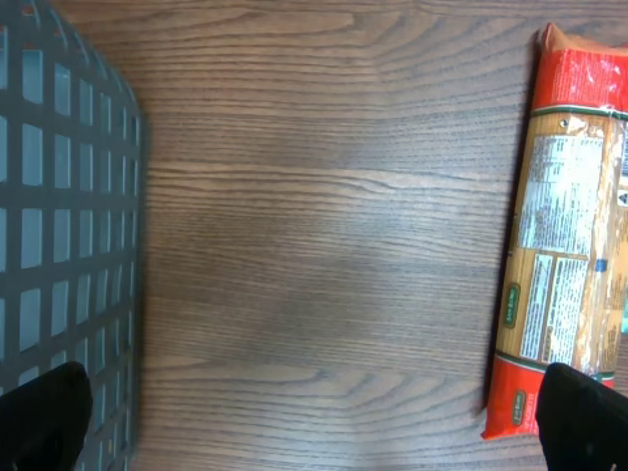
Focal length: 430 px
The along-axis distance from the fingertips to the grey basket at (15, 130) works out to 12.0 cm.
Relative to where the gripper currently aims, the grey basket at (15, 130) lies 13.1 cm left and 3.2 cm up.
